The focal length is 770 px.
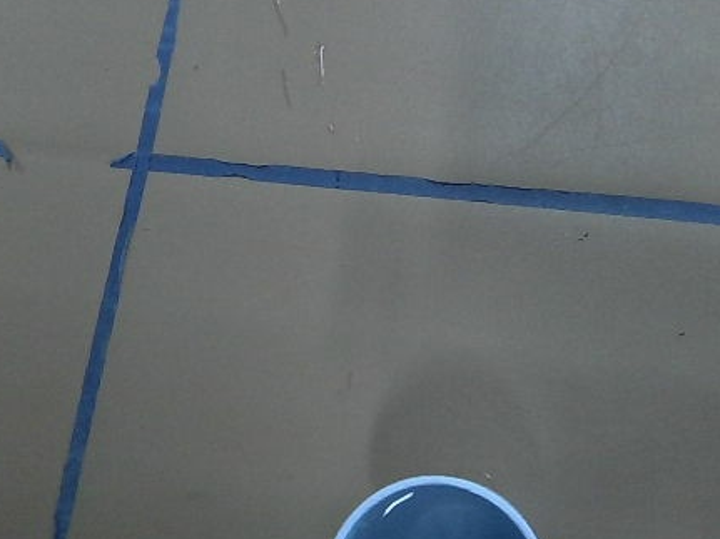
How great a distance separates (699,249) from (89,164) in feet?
1.068

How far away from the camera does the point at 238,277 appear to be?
0.407 meters

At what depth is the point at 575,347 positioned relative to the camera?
0.363 m

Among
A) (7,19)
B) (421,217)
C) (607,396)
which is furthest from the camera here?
(7,19)

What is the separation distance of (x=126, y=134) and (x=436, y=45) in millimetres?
178

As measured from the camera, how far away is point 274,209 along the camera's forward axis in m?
0.411

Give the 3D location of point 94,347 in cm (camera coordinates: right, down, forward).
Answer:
(-14.0, 4.2, 41.6)

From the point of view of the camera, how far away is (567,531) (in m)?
0.348

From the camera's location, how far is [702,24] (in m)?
0.381

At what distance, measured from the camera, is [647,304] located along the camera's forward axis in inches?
14.17

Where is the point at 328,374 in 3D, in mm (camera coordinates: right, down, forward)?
(-16, 53, 386)

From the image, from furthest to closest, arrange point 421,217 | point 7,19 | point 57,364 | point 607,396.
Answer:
point 7,19, point 57,364, point 421,217, point 607,396

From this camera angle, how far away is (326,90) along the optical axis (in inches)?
16.48

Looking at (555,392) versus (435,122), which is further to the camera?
(435,122)

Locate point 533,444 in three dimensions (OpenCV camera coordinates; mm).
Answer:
(82, 83, 358)

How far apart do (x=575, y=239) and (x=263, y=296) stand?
0.527 ft

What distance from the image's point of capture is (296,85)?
0.423 metres

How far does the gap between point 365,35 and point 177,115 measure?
0.368 ft

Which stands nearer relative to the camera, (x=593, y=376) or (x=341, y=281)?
(x=593, y=376)

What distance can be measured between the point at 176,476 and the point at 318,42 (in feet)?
0.789

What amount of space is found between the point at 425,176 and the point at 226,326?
128mm

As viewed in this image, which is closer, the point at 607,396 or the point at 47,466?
the point at 607,396

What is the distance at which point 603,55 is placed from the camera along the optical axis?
0.389 meters
